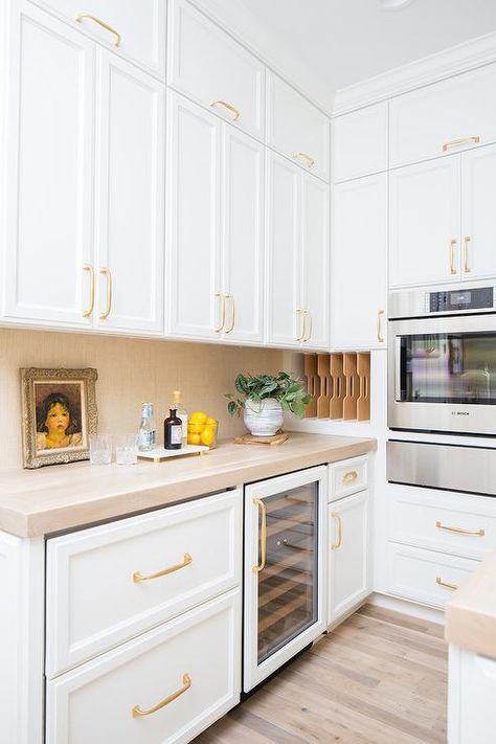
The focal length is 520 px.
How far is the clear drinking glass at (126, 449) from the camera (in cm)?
180.7
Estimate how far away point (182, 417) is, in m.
2.088
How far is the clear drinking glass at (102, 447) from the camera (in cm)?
179.9
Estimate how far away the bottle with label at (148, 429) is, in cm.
196.3
